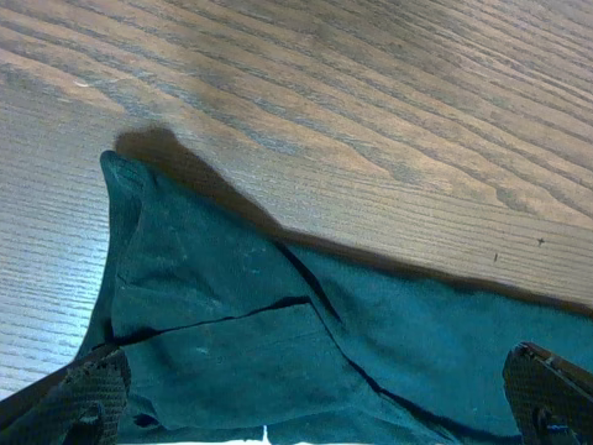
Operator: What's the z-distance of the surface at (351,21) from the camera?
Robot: 23.7 centimetres
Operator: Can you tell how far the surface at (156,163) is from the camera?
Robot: 23.4 centimetres
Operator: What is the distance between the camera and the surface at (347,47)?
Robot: 23.9 centimetres
